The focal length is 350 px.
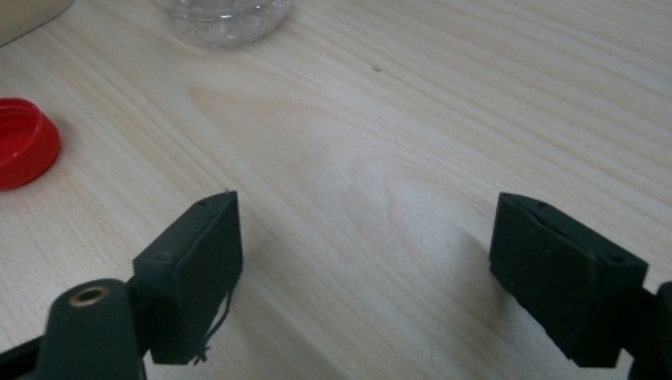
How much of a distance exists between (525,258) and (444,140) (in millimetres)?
60

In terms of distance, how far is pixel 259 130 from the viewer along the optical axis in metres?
0.128

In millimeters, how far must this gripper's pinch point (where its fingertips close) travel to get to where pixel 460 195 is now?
33

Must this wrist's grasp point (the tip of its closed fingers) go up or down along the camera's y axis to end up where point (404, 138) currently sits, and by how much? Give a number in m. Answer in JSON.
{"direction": "up", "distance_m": 0.025}

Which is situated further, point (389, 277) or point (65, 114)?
point (65, 114)

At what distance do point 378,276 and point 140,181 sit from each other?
3.37 inches

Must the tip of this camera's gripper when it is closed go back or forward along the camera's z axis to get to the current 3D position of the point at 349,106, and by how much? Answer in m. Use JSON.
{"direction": "forward", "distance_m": 0.021}

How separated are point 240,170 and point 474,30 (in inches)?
4.80

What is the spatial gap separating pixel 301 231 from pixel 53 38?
152mm

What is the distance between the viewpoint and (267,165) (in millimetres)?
120

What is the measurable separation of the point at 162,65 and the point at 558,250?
15.6cm

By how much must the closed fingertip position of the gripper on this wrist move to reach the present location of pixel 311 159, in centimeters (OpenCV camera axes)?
(-1.7, -1.7, 0.9)

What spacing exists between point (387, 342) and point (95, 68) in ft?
0.519

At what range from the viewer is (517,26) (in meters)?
0.157

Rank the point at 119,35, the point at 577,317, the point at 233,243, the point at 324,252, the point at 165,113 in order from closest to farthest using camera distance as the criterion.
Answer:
the point at 577,317
the point at 233,243
the point at 324,252
the point at 165,113
the point at 119,35

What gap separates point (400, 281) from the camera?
10.0cm

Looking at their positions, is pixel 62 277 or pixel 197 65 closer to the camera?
pixel 62 277

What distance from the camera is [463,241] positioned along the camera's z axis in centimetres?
10.6

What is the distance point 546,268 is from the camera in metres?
0.069

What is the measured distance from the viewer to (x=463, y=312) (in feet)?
0.313

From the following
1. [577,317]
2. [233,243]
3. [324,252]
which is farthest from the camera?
[324,252]

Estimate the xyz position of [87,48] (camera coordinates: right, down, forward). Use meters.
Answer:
(-0.111, -0.063, 0.153)

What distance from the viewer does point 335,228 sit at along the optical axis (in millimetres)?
108

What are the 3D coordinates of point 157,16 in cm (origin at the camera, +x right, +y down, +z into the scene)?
(-8.5, -8.3, 16.3)

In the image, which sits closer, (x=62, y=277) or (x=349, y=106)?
(x=62, y=277)

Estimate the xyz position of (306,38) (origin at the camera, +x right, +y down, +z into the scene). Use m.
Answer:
(-0.013, -0.068, 0.154)

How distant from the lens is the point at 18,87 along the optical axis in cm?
14.1
